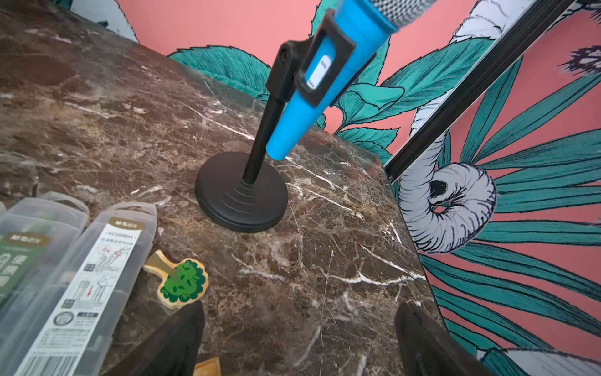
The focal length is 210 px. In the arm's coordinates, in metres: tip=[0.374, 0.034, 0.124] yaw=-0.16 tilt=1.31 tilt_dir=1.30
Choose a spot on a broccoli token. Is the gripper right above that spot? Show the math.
Broccoli token: at (184, 282)
Going straight down, the gripper lands at: (241, 362)
Offset right in the picture ≈ -0.060 m
Offset up in the picture ≈ 0.044 m
Picture right, in the arm's axes = (cos(yaw), sin(yaw)) = (cos(-0.16), sin(-0.16)) = (0.987, -0.159)
Picture up, in the arm's axes = (-sin(yaw), cos(yaw)) = (0.159, 0.987)
Move = offset right × picture right + offset up × picture up = -0.060 × (0.987, -0.159) + 0.044 × (0.159, 0.987) = (-0.052, 0.053) m
Goal = tip + move = (0.374, 0.034) + (-0.052, 0.053) = (0.322, 0.087) m
Length of the move = √((-0.052)² + 0.053²) = 0.074 m
Lined up (within 0.02 m)? 0.074 ≥ 0.02, so no
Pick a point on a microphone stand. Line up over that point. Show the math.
Microphone stand: at (240, 201)
Going straight down, the gripper lands at: (241, 362)
Offset right in the picture ≈ -0.035 m
Offset up in the picture ≈ 0.128 m
Picture right, in the arm's axes = (cos(yaw), sin(yaw)) = (cos(-0.16), sin(-0.16)) = (0.987, -0.159)
Picture up, in the arm's axes = (-sin(yaw), cos(yaw)) = (0.159, 0.987)
Move = offset right × picture right + offset up × picture up = -0.035 × (0.987, -0.159) + 0.128 × (0.159, 0.987) = (-0.014, 0.132) m
Goal = tip + move = (0.374, 0.034) + (-0.014, 0.132) = (0.360, 0.166) m
Length of the move = √((-0.014)² + 0.132²) = 0.133 m
Lined up before the move (within 0.02 m)? 0.133 ≥ 0.02, so no
